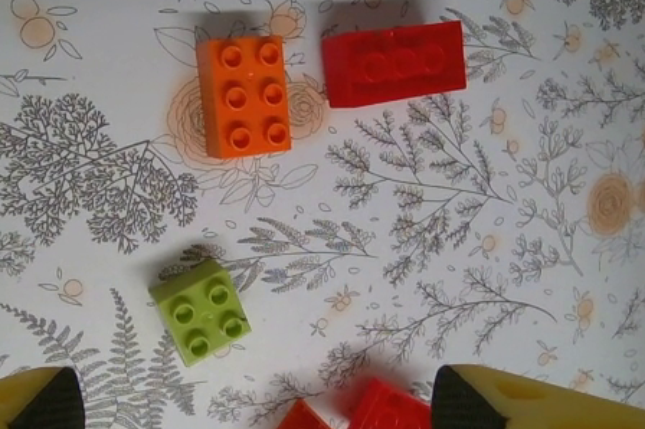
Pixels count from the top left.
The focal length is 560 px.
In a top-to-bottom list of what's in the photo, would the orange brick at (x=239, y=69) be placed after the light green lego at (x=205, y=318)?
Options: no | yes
no
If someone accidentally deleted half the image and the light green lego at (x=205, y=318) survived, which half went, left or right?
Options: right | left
right
